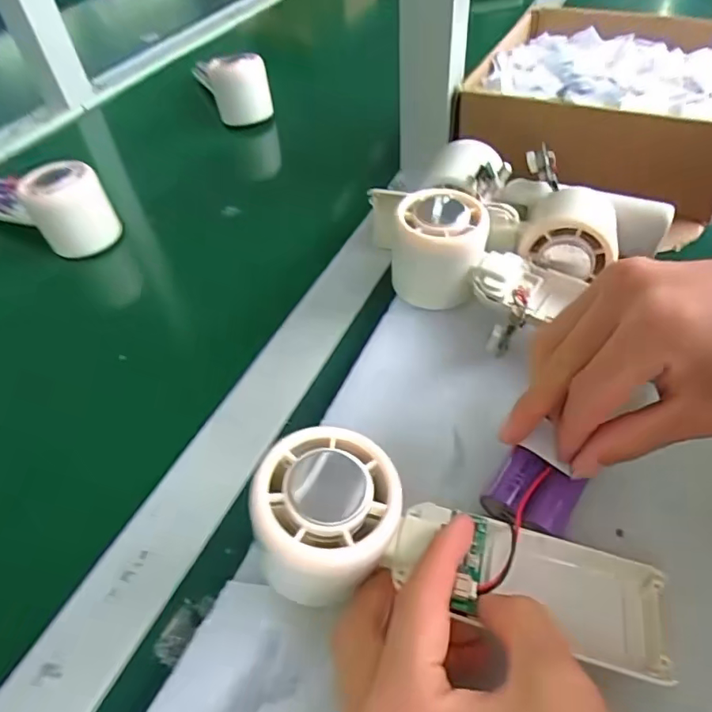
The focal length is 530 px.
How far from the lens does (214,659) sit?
212mm

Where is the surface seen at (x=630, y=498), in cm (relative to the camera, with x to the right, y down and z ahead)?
(12.5, 6.5, 24.1)

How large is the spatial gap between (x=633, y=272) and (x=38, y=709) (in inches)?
11.36

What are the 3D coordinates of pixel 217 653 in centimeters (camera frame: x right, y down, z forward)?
(-5.6, 12.0, 21.3)

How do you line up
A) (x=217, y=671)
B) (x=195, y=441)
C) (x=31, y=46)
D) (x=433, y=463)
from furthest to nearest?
(x=31, y=46) > (x=195, y=441) > (x=433, y=463) > (x=217, y=671)

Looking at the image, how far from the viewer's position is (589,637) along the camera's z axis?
0.669 ft

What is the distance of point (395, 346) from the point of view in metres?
0.315

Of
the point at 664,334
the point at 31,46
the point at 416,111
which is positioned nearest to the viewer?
the point at 664,334

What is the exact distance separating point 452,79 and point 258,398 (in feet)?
1.124

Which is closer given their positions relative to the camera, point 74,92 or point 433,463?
point 433,463

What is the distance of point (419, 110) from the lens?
1.580 ft

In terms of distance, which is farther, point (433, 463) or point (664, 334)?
point (433, 463)

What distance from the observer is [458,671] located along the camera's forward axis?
19.9cm

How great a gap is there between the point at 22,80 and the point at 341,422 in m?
0.574

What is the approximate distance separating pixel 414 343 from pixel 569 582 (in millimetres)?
150

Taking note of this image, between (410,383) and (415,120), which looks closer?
(410,383)

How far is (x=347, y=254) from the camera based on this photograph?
39.3 cm

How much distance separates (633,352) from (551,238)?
14.4cm

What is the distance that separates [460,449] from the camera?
10.66 inches

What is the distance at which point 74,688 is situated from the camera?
0.709ft

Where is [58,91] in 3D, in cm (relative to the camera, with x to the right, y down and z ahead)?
(-33.0, -29.4, 58.8)

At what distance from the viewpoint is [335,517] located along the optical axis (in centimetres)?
20.5

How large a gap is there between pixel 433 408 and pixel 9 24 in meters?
0.590
